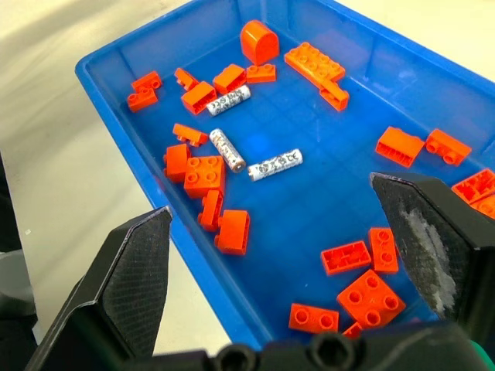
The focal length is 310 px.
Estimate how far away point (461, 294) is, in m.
0.06
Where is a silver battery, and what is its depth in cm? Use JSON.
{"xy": [284, 161], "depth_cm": 25.0}
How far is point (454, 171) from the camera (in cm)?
22.7
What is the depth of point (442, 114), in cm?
22.9
